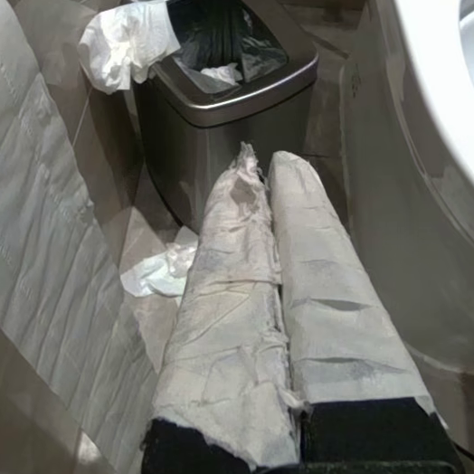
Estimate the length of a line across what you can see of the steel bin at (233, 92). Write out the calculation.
Actual span ≈ 21.6 cm
Opposite edges: (136, 107), (315, 80)
Span in the image = √((315 - 136)² + (107 - 80)²) = 181 px
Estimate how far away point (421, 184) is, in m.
0.494
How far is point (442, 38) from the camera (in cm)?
49.3
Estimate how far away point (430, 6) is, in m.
0.514
